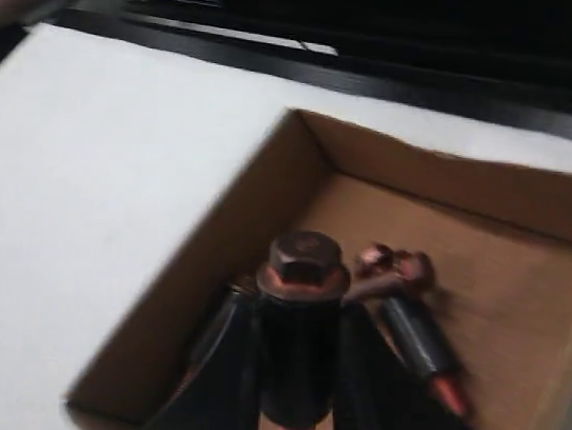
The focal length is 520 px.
Operator: checking depth order, the surface at [218, 155] or the sleeved copper bolt at [298, 324] nearer the camera?
Robot: Closer: the sleeved copper bolt at [298, 324]
Operator: Roughly how far is the surface at [218, 155] from the sleeved copper bolt at [298, 324] in the actual scene? No need to be exact.
Robot: Roughly 0.24 metres.
Operator: Estimate the distance from the camera to the surface at [250, 114]. No need to be exact.
Robot: I'd say 0.35 metres.
